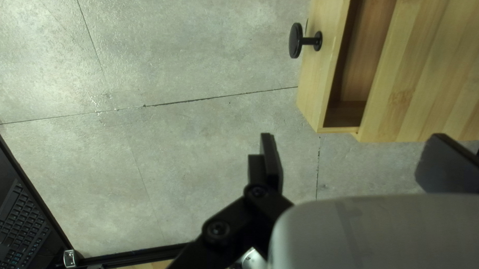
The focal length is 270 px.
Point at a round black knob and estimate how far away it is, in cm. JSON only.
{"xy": [295, 41], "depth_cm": 23.4}
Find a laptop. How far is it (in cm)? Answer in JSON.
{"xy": [22, 229], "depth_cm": 69.1}
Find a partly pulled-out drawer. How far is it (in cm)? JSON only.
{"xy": [308, 84], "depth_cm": 27.5}
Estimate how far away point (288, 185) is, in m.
0.490
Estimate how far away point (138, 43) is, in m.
0.341
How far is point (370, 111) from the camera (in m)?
0.239
